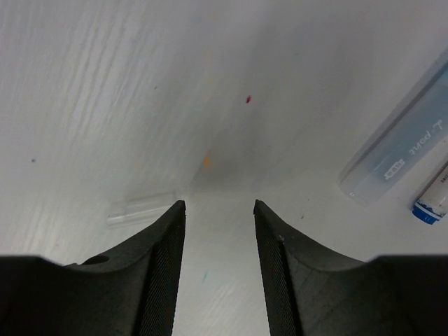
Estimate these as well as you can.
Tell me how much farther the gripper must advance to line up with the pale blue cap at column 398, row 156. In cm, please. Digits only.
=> 1.8
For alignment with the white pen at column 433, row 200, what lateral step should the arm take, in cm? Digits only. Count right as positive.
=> 12.9
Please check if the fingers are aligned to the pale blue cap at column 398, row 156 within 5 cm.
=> No.
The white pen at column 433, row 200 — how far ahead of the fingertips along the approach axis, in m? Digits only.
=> 0.010
